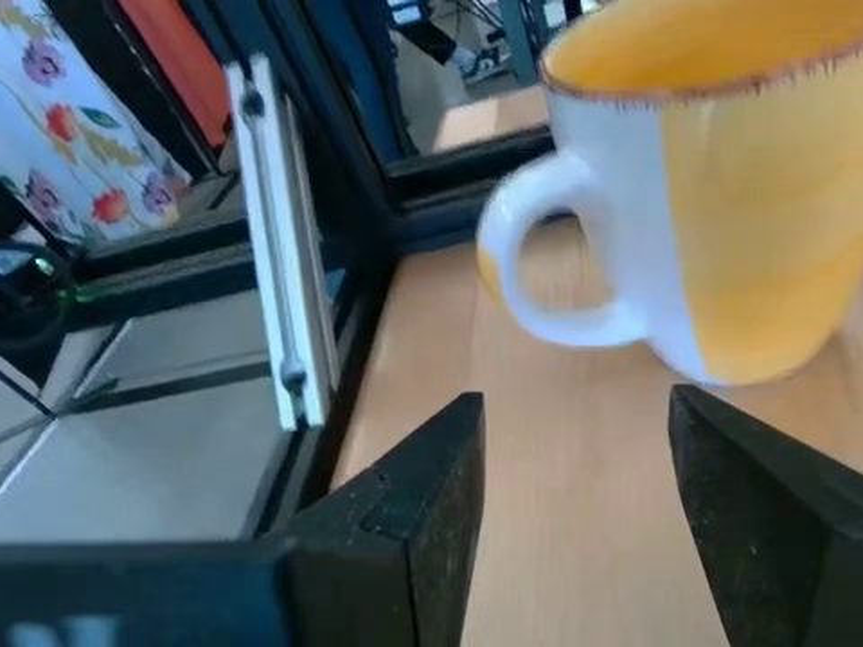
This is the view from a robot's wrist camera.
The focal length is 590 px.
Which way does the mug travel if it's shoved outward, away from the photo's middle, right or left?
right
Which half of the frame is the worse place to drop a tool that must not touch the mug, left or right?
right
